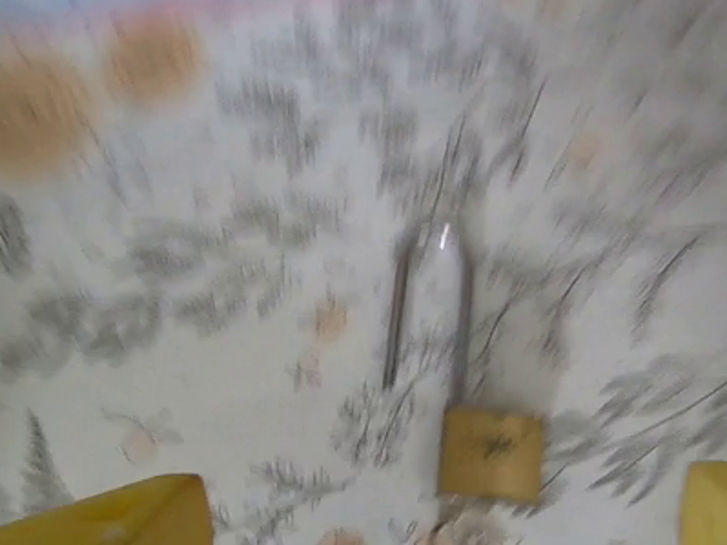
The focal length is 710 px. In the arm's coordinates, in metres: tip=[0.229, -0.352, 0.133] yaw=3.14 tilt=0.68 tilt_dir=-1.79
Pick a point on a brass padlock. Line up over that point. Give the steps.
Brass padlock: at (491, 447)
Spot straight below the gripper: (374, 443)
Gap right in the image ≈ 0.033 m
Gap up in the image ≈ -0.001 m
Image right, in the arm's axes = (cos(yaw), sin(yaw)) = (cos(3.14), sin(3.14)) = (-1.000, 0.002)
Image up, in the arm's axes = (-sin(yaw), cos(yaw)) = (-0.002, -1.000)
Move = gap right × image right + gap up × image up = 0.033 × (-1.000, 0.002) + (-0.001) × (-0.002, -1.000) = (-0.033, 0.001) m
Target = tip + move = (0.229, -0.352) + (-0.033, 0.001) = (0.196, -0.351) m
Length of the move = √((-0.033)² + 0.001²) = 0.033 m
Lined up to begin with (within 0.02 m)? 0.033 ≥ 0.02, so no
